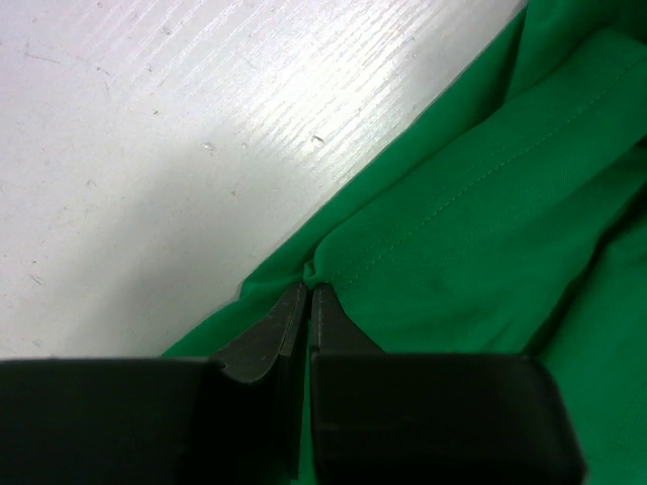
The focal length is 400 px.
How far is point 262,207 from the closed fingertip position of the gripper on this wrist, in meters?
0.037

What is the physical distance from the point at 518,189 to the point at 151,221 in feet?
0.459

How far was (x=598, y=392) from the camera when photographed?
17.5 cm

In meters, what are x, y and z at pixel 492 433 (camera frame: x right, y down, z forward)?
(0.013, 0.015, 0.031)

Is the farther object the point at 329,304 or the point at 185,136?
the point at 185,136

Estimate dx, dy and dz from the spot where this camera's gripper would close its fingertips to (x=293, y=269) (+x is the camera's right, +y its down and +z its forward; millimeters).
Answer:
(-6, -7, 7)

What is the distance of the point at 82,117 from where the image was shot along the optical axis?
14.1 centimetres

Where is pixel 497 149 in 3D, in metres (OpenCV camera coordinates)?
(0.067, -0.038, 0.153)

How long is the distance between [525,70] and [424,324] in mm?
107

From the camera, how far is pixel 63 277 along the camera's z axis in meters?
0.148

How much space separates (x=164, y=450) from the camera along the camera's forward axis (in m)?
0.031

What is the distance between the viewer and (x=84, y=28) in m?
0.136

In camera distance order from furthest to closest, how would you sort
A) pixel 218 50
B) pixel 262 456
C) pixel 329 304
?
pixel 218 50
pixel 329 304
pixel 262 456

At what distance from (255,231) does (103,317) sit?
0.221 ft

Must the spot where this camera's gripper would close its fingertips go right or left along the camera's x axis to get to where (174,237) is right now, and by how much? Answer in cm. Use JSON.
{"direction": "left", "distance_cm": 5.2}

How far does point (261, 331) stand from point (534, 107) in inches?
5.27

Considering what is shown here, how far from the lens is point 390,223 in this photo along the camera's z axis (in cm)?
15.3

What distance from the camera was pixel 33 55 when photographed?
135mm

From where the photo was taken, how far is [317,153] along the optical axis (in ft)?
0.505

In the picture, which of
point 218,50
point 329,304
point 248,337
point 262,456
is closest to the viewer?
point 262,456

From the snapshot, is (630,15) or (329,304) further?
(630,15)

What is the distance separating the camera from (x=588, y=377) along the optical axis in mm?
172

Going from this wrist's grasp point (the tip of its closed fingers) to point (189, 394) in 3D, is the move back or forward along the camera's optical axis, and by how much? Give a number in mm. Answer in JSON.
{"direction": "back", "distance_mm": 115}

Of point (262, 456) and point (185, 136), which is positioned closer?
point (262, 456)

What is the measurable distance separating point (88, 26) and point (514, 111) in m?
0.158

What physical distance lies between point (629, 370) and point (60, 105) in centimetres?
25.6

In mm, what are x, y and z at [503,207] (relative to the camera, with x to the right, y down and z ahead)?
(69, -15, 151)
